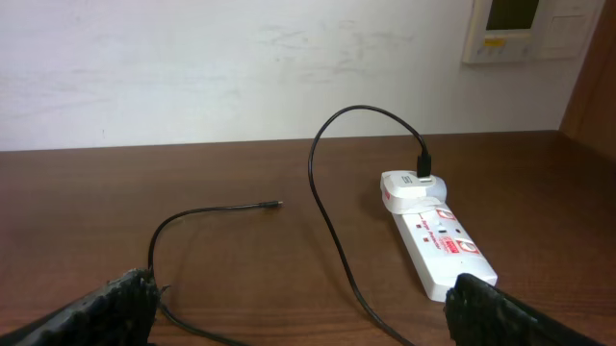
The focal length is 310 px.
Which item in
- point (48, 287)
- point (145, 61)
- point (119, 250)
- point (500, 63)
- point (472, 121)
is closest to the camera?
point (48, 287)

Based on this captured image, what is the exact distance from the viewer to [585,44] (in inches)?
22.32

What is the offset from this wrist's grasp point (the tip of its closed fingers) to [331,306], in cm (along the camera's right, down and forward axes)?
(2.5, 8.9, 19.3)

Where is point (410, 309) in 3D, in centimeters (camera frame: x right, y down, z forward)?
(9.6, 12.5, 28.2)

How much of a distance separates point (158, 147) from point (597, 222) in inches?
27.56

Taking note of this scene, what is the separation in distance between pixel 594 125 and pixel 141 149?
0.864m

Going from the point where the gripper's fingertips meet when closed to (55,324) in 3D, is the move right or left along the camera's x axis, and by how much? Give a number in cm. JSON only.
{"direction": "left", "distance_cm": 4.8}

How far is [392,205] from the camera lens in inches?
14.33

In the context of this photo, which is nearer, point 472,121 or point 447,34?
point 447,34

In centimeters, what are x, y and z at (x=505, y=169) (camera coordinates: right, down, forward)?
(33.1, -0.4, 51.1)

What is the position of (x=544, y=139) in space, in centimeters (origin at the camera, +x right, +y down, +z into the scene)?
(47.4, -6.4, 61.4)

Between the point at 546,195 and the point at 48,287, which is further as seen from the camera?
the point at 546,195

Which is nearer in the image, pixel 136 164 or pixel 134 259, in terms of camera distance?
pixel 134 259

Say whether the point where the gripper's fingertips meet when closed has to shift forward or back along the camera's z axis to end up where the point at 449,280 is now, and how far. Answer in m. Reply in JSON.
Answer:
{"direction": "forward", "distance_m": 0.188}

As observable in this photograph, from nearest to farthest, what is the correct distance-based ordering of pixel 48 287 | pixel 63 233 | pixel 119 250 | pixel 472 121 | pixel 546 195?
pixel 48 287, pixel 119 250, pixel 63 233, pixel 546 195, pixel 472 121

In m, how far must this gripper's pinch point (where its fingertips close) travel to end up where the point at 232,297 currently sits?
0.231

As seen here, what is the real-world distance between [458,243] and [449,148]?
31.3 centimetres

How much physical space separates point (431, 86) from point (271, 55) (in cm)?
30.7

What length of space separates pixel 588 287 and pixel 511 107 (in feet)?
1.411

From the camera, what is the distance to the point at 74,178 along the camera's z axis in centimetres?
50.9

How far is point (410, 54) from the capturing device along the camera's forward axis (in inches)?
22.11

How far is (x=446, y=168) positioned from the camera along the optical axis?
0.517 m

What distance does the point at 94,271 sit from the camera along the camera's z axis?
12.99 inches

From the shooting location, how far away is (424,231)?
0.335 meters

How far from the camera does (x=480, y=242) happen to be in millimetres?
358

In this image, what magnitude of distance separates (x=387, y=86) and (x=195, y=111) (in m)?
0.365

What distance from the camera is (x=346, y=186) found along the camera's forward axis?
470mm
